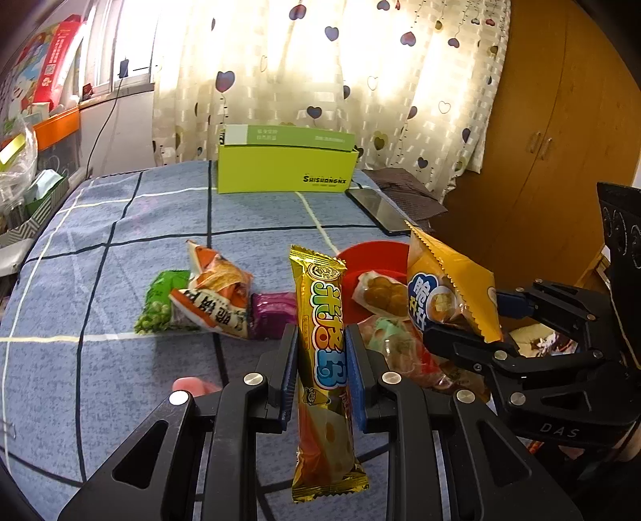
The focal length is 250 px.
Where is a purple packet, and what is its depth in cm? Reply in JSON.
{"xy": [272, 310], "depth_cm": 21.4}
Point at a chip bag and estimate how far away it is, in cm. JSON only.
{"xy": [214, 301], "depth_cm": 20.1}
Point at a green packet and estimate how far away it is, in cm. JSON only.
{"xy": [159, 315], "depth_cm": 18.8}
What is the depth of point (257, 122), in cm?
59.3
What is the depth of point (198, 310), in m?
0.190
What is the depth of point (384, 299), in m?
0.265
